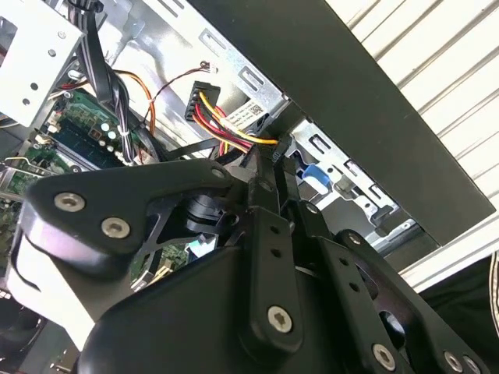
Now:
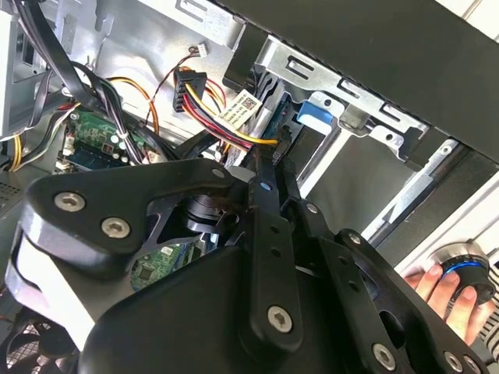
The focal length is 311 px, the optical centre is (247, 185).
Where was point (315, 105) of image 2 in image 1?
[319, 168]
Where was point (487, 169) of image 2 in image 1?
[431, 246]
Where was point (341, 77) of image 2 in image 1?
[348, 159]
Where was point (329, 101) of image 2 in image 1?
[331, 169]
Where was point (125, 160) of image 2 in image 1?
[110, 149]
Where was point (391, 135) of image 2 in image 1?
[369, 204]
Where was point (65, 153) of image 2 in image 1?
[50, 129]
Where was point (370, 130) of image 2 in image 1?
[355, 196]
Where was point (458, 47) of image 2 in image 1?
[435, 161]
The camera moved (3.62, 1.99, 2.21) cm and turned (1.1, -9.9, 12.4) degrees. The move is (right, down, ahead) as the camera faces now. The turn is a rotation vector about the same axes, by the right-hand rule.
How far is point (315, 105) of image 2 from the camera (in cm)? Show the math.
In image 1: (319, 168)
Lens distortion: small
With the camera's turn undone = (319, 168) rotated by (-1.1, 9.9, -12.4) degrees = (373, 151)
Parallax in x = 373 - 315 = 58 px
Pixels from centre = 373 - 247 = 126 px
Depth = (focal length * move right - pixels from centre * move ahead) / parallax = (311 * 3.62 - 126 * 2.21) / 58 = (1125.82 - 278.46) / 58 = 847.36 / 58 = 14.6 cm
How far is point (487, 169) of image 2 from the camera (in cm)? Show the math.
In image 1: (431, 246)
Lens distortion: small
With the camera's turn undone = (431, 246) rotated by (-1.1, 9.9, -12.4) degrees = (524, 208)
Parallax in y = 208 - 169 = 39 px
Pixels from centre = 208 - 185 = 23 px
Depth = (focal length * move down - pixels from centre * move ahead) / parallax = (311 * 1.99 - 23 * 2.21) / 39 = (618.89 - 50.83) / 39 = 568.06 / 39 = 14.6 cm
